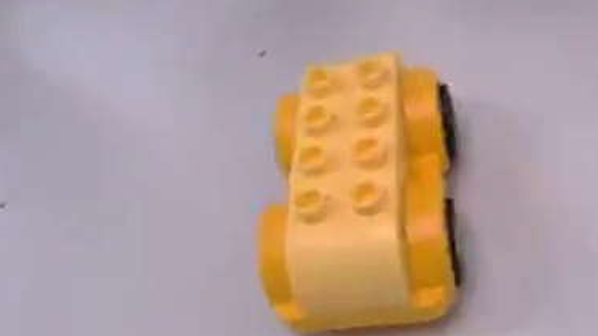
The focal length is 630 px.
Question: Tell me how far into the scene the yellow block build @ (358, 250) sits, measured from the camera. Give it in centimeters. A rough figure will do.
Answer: 17 centimeters.

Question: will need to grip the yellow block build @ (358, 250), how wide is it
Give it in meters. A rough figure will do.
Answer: 0.05 meters.

